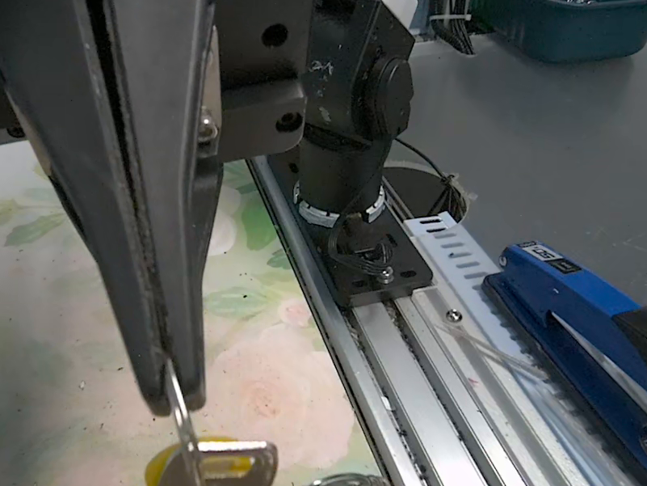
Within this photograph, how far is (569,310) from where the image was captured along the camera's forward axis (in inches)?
12.80

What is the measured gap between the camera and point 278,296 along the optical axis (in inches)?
14.63

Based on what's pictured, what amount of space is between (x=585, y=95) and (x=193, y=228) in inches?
24.55

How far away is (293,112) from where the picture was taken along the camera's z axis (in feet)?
0.46

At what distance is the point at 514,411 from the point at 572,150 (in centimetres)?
29.9

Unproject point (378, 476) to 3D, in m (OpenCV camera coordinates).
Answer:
(0.026, 0.113, 0.276)

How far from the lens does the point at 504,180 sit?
0.49 meters

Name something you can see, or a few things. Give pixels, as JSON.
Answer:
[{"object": "yellow-tagged key", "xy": [218, 472]}]

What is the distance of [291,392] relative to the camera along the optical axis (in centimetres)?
31.3

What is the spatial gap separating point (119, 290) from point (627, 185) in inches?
19.65

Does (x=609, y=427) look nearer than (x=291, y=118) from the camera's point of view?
No

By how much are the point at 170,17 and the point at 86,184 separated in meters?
0.03

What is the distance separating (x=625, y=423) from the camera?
0.30 meters

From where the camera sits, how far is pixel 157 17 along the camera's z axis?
0.09 metres

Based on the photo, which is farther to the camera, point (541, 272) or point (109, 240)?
point (541, 272)

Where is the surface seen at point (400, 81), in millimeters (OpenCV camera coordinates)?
(41, -84, 329)

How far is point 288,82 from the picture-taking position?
0.14 meters

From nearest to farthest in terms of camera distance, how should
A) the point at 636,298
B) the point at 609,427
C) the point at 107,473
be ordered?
the point at 107,473 → the point at 609,427 → the point at 636,298
